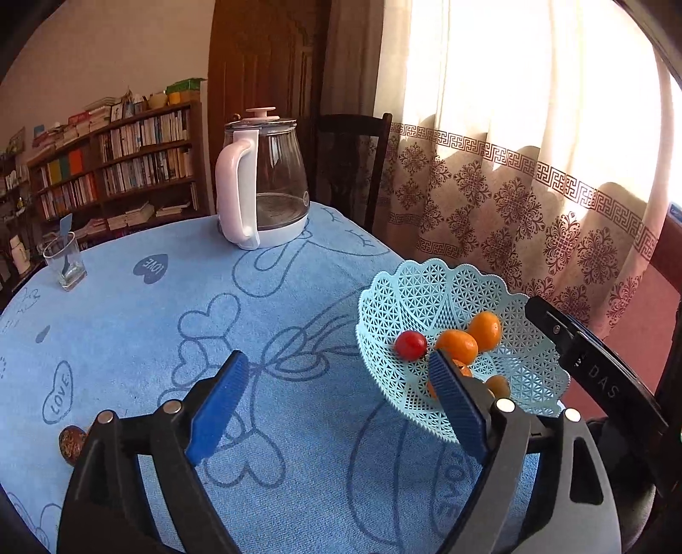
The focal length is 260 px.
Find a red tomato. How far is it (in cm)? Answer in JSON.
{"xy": [410, 345], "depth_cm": 22.5}
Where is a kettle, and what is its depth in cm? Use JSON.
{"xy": [261, 185], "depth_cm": 34.3}
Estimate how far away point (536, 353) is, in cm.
20.9
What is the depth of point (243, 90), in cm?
138.1
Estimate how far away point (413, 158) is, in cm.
96.7
